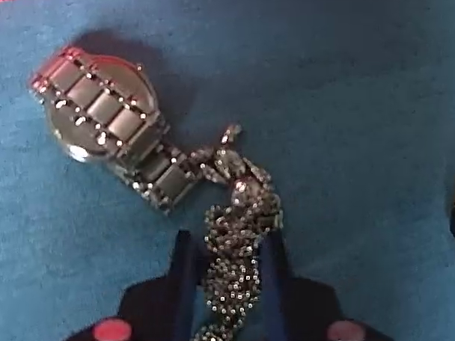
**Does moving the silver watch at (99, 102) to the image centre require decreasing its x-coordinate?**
no

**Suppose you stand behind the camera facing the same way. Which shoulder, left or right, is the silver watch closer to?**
left

